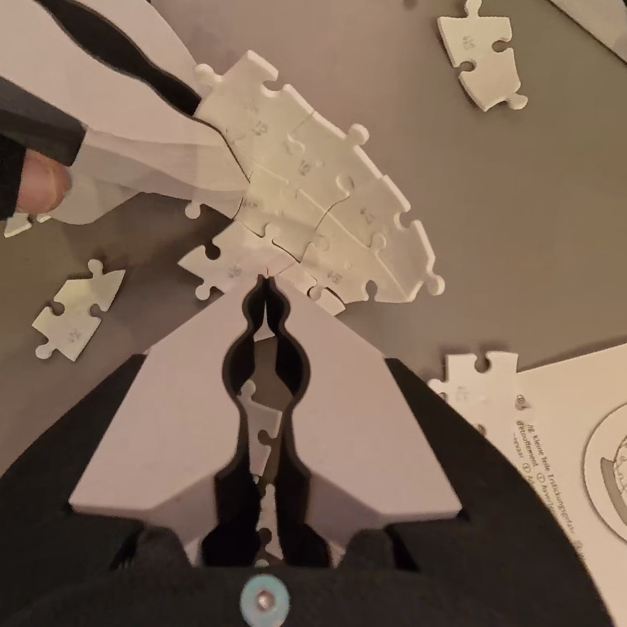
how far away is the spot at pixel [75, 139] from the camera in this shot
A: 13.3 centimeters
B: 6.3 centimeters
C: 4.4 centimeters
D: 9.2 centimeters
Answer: D
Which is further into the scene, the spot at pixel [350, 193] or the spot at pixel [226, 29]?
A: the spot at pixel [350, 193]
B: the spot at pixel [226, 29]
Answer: B
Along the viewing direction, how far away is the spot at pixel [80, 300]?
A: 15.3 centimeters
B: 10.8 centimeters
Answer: A
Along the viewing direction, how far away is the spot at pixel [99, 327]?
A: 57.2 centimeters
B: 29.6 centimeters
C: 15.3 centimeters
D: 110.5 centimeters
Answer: C
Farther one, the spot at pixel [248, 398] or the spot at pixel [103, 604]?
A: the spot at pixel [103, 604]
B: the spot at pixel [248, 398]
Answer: B
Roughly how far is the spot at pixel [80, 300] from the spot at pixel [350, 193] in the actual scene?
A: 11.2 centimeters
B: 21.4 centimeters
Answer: A
